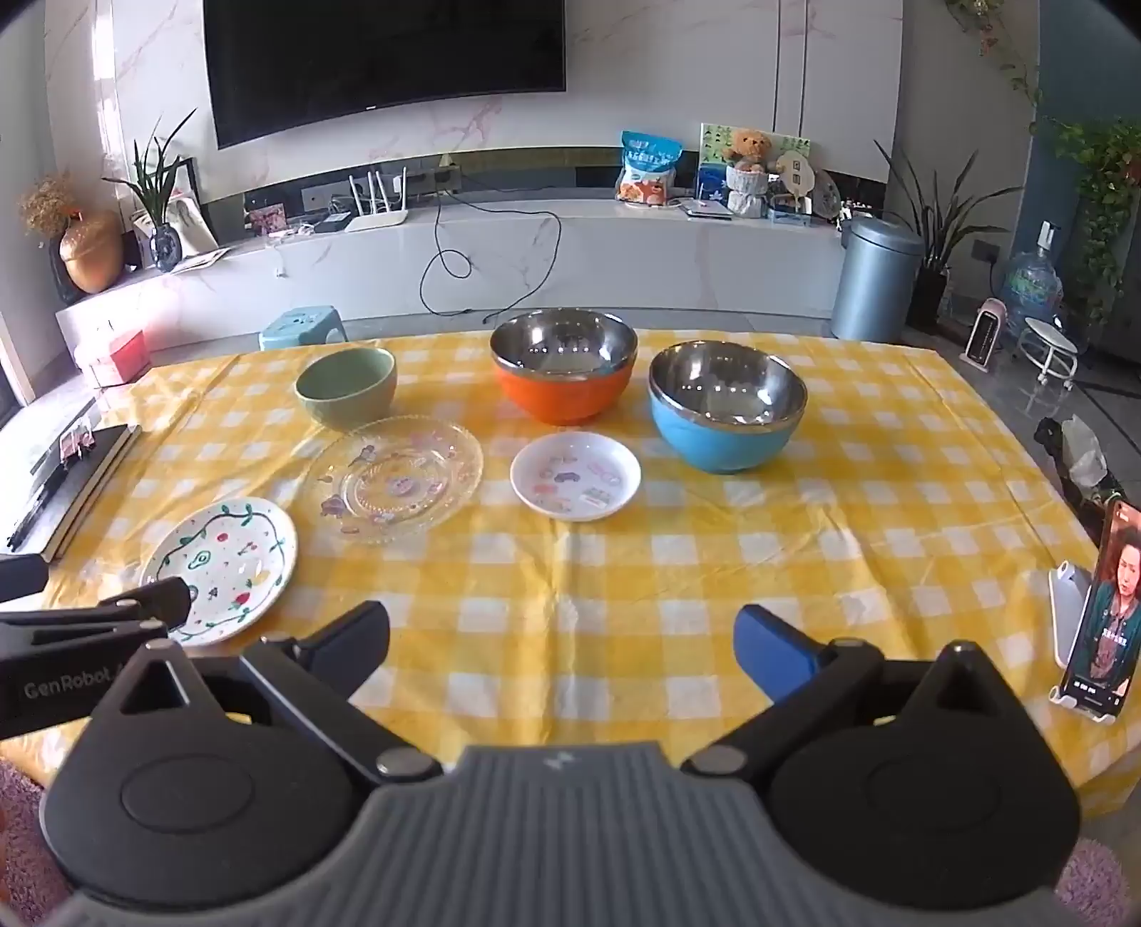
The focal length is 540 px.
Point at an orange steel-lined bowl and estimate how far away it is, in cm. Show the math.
Position in the image: (568, 355)
Edges: (497, 366), (632, 366)
Span in pixels = 632 - 497 = 135 px
Actual span: about 11.1 cm
Depth = focal length * actual span / span in pixels = 540 * 11.1 / 135 = 44.4 cm
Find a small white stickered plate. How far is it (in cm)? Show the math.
Position in the image: (568, 474)
Edges: (510, 471), (640, 480)
Span in pixels = sqrt((640 - 510)^2 + (480 - 471)^2) = 130 px
Actual span: about 10.0 cm
Depth = focal length * actual span / span in pixels = 540 * 10.0 / 130 = 41.5 cm
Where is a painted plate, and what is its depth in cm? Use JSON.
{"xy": [401, 474], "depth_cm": 43.2}
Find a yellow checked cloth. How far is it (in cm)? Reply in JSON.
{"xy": [905, 526], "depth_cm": 37.7}
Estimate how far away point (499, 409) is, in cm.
50.2
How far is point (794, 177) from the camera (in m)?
1.471
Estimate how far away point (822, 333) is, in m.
1.560
